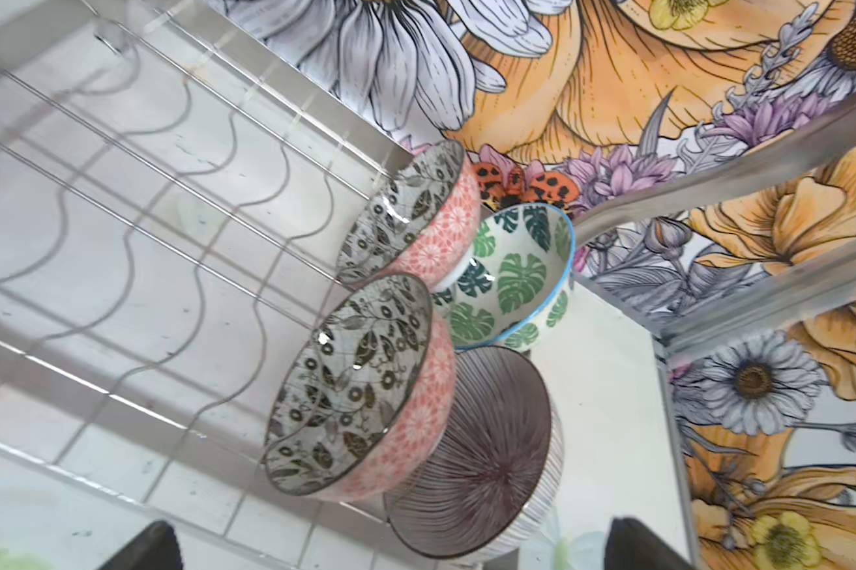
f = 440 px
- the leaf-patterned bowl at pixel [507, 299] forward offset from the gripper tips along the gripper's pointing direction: 0.25 m
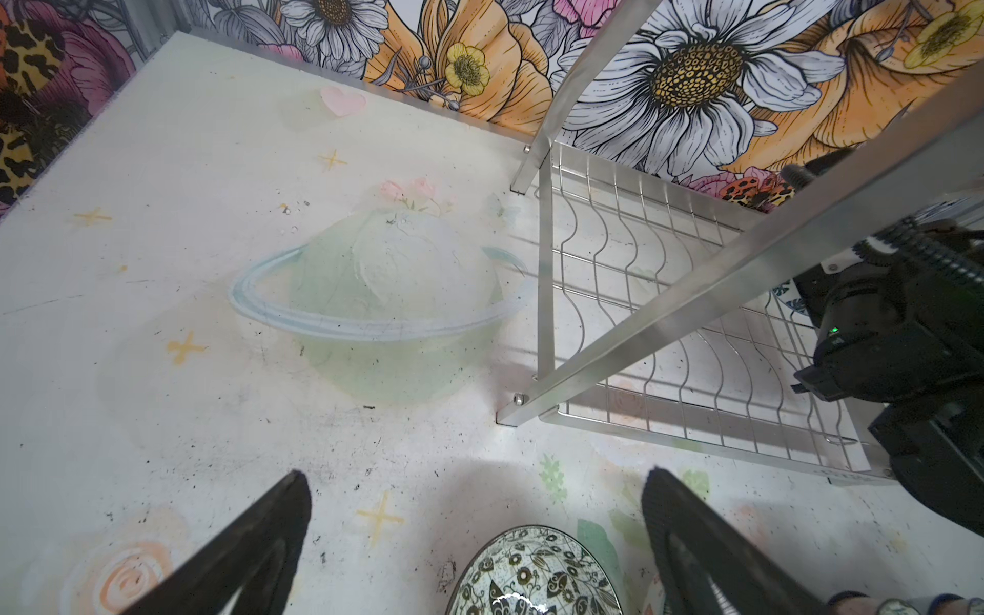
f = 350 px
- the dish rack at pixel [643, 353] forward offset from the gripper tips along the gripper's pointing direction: 0.07 m
